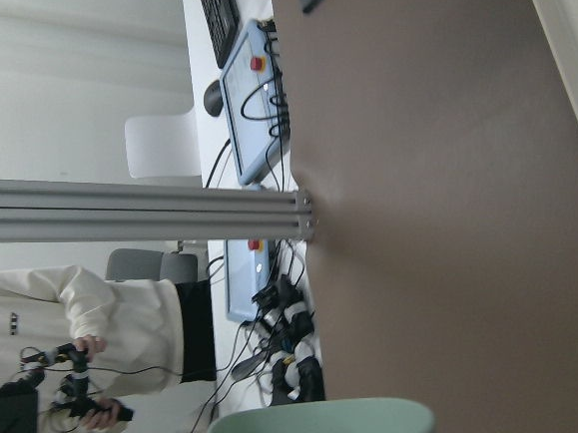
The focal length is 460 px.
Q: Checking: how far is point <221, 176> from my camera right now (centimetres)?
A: 110.8
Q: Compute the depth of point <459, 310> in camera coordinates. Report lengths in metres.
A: 0.405
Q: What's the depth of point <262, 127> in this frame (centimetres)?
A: 88.7
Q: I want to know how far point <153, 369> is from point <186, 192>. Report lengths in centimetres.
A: 73.1
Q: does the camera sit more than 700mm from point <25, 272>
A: yes
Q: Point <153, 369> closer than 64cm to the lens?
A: no
